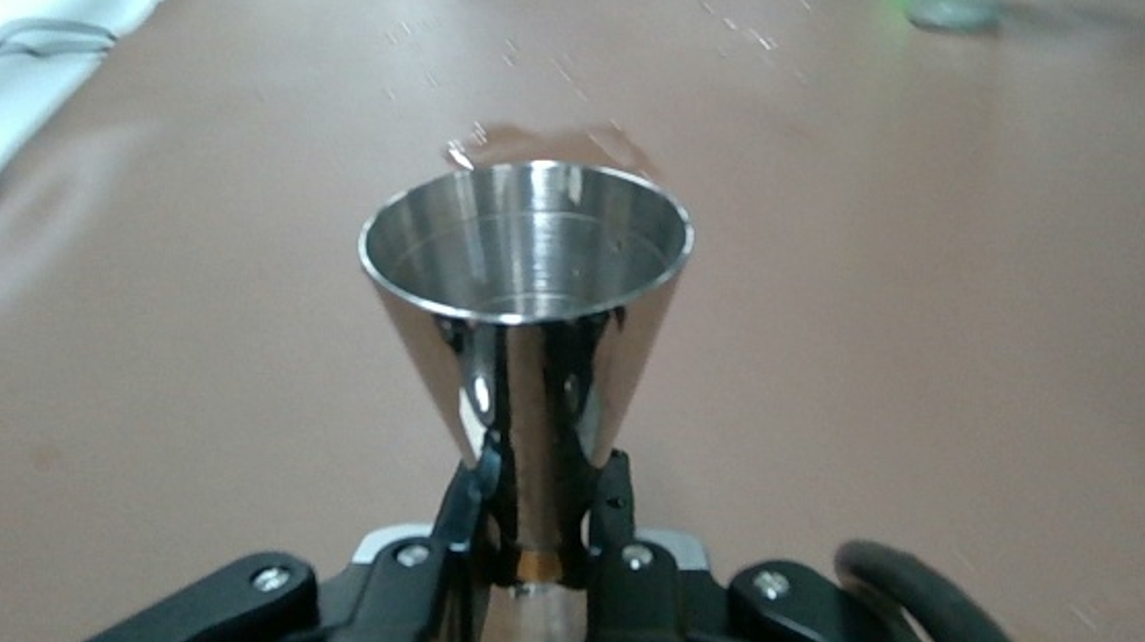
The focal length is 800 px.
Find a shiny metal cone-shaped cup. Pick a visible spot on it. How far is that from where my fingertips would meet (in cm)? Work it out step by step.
Where the fingertips would meet: pixel (543, 524), depth ≈ 16.4 cm
Shiny metal cone-shaped cup: pixel (526, 276), depth ≈ 12.6 cm
Forward = object depth - fingertip depth = 12.6 - 16.4 = -3.8 cm
Right of the fingertips ≈ 0.0 cm
Down from the fingertips ≈ -5.4 cm
Total distance = sqrt(forward^2 + right^2 + down^2) = sqrt((-3.8)^2 + 0.0^2 + (-5.4)^2) = 6.6 cm
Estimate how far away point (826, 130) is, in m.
0.526
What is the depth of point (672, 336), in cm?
37.1
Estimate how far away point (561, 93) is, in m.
0.632
